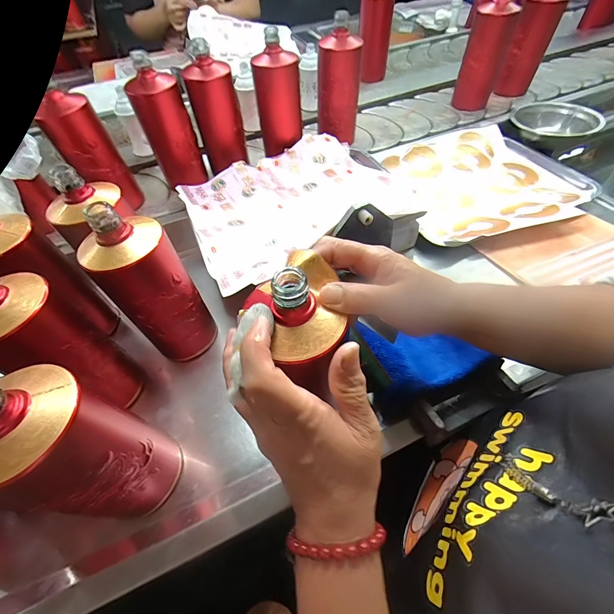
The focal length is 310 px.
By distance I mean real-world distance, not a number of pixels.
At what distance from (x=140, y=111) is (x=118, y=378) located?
43.3cm

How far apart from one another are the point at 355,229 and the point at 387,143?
0.40 m

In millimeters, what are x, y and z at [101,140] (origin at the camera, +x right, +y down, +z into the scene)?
(-334, -271, 507)

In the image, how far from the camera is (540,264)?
0.47 meters

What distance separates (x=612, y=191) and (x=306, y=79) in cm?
72.8

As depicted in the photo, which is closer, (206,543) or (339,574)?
(339,574)

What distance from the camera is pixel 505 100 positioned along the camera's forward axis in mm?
773

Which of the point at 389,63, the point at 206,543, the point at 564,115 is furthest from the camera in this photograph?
the point at 389,63

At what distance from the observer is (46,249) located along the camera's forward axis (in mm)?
363

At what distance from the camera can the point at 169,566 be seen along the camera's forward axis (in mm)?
284

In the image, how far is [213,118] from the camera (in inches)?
22.03

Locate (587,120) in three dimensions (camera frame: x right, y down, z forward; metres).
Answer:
(0.598, -0.399, 0.665)

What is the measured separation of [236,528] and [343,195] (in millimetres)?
507

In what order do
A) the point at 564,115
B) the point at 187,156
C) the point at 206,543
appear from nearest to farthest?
1. the point at 206,543
2. the point at 187,156
3. the point at 564,115

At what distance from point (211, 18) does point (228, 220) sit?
0.93m

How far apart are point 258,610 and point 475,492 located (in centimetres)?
38.3

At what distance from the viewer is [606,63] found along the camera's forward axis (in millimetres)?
904

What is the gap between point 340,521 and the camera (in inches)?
7.37

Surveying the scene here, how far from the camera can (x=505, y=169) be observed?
625 millimetres

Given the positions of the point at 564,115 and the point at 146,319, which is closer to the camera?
the point at 146,319

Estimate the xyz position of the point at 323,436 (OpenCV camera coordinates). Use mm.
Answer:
(10, 75, 182)

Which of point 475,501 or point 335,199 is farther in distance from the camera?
point 335,199

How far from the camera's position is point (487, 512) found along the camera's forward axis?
200 millimetres
